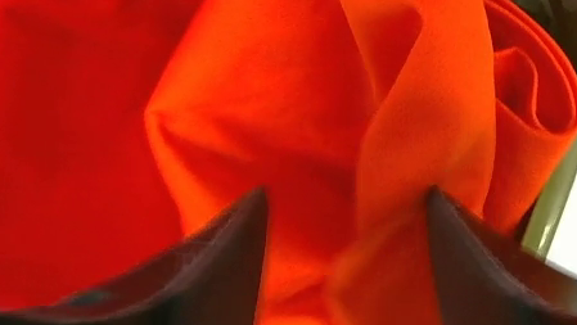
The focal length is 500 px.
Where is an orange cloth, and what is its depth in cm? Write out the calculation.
Position in the image: (338, 79)
Edge pixels: (182, 213), (529, 18)
Size in pixels = √((529 − 182)² + (213 − 18)²) = 398 px
Actual size ≈ 14.1 cm
Depth = focal length × actual size / size in pixels = 500 × 14.1 / 398 = 17.7 cm
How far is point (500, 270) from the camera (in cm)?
8.6
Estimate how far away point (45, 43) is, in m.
0.182
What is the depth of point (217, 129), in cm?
18.4
